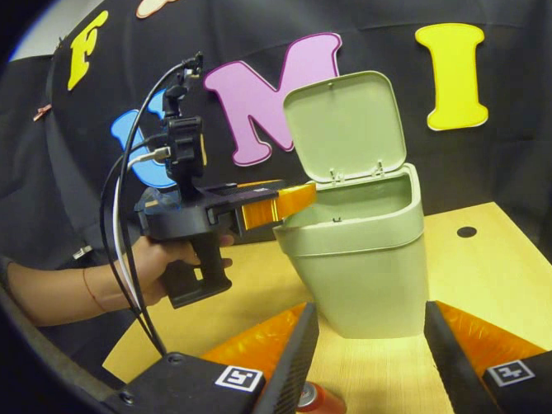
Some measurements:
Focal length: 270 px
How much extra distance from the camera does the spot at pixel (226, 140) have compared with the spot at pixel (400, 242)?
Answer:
0.418 m.
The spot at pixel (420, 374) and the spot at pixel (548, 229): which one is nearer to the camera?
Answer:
The spot at pixel (420, 374).
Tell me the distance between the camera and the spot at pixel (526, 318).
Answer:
0.235 m.
